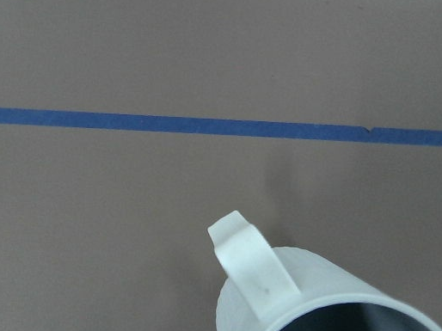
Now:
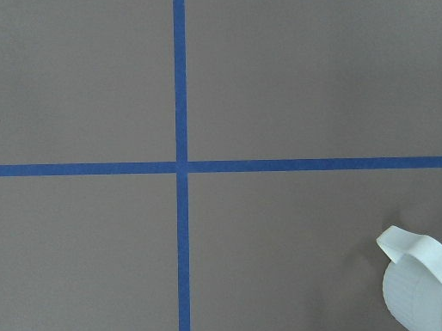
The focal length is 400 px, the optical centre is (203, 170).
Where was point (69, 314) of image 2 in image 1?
out of view
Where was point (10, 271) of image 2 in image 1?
out of view
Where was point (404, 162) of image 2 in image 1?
[260, 129]
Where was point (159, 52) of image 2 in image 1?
out of view
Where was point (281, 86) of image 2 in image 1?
[94, 9]
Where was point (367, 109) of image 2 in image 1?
[213, 50]
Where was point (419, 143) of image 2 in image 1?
[282, 102]
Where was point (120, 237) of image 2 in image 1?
out of view
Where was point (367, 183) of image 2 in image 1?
[205, 154]
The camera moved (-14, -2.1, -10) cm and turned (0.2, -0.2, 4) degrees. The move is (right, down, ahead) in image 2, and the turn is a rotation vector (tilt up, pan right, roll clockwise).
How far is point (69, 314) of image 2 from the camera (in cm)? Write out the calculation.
Same point in image 1: out of view, so can't triangulate
Depth by eye ≈ 34.6 cm
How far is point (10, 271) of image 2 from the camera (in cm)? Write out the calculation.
Same point in image 1: out of view, so can't triangulate
Depth by eye ≈ 34.6 cm
